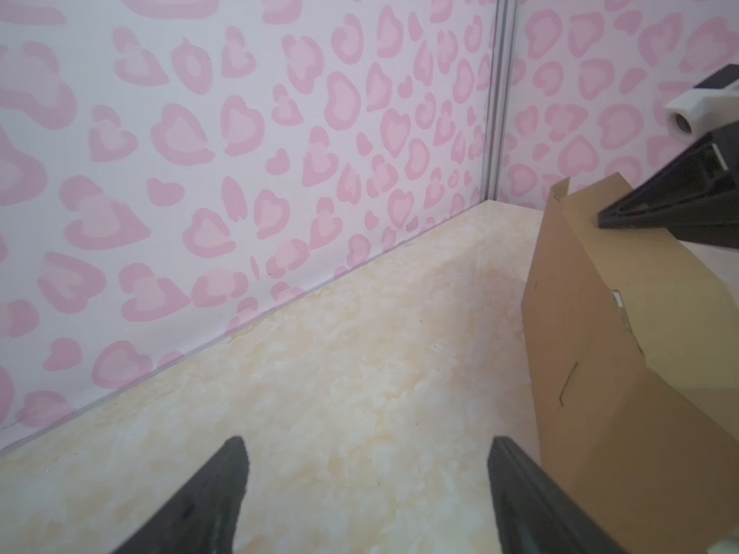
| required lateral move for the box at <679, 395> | right |
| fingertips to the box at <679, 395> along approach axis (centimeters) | 3 |
